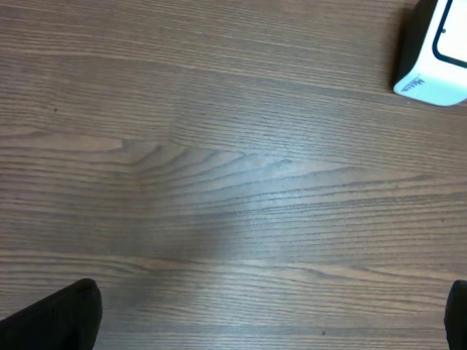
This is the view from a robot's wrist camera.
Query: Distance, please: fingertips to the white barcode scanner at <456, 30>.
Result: The fingertips are 14.7in from the white barcode scanner at <456, 30>.
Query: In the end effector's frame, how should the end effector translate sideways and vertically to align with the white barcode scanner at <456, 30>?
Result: To line the gripper up with the white barcode scanner at <456, 30> in its own frame, it should move 7.8in to the right and 2.6in up.
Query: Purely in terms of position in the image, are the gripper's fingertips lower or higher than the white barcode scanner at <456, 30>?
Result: The gripper's fingertips are lower in the image.
